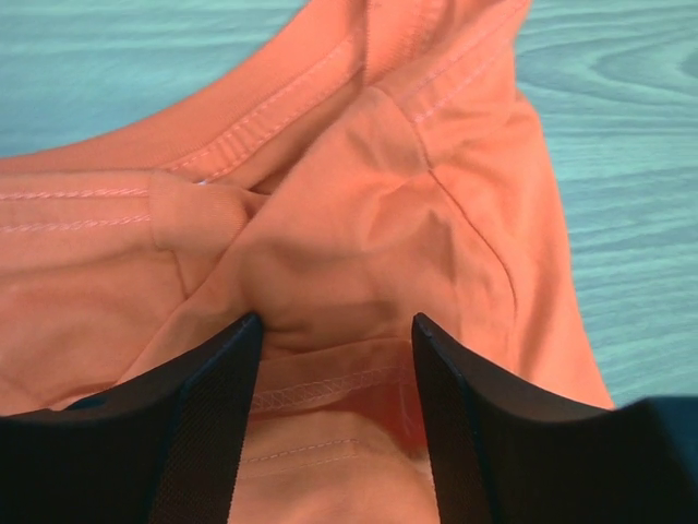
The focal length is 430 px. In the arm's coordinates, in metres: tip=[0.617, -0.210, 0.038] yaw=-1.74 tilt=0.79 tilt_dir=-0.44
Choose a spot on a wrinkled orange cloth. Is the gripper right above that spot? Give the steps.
Wrinkled orange cloth: pixel (357, 182)
Going straight down, the gripper lands at: (333, 321)
Error right in the image: about 0.007 m
Error up in the image: about 0.048 m
Image right, in the arm's axes = (cos(yaw), sin(yaw)) = (cos(-1.74), sin(-1.74)) = (-0.168, -0.986)
Image up, in the arm's axes = (-sin(yaw), cos(yaw)) = (0.986, -0.168)
Move = error right * image right + error up * image up = 0.007 * (-0.168, -0.986) + 0.048 * (0.986, -0.168) = (0.046, -0.015) m
Goal = tip + move = (0.617, -0.210) + (0.046, -0.015) = (0.663, -0.225) m
Distance to move = sqrt(0.046^2 + (-0.015)^2) = 0.048 m
Lined up (within 0.02 m)? 0.048 >= 0.02, so no
